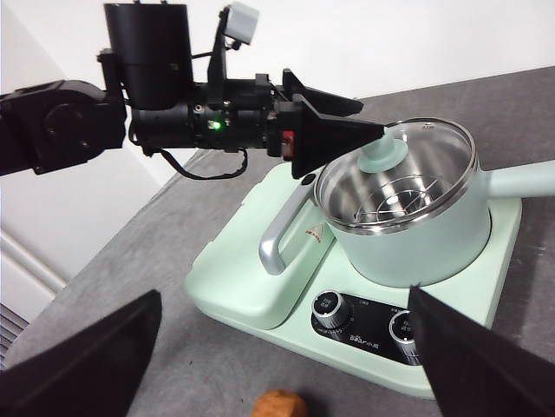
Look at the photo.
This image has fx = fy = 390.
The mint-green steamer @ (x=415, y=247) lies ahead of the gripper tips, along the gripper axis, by 204 millimetres.
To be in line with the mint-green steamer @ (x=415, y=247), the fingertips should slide 115 millimetres right.
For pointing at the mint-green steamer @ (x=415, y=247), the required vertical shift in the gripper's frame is down.
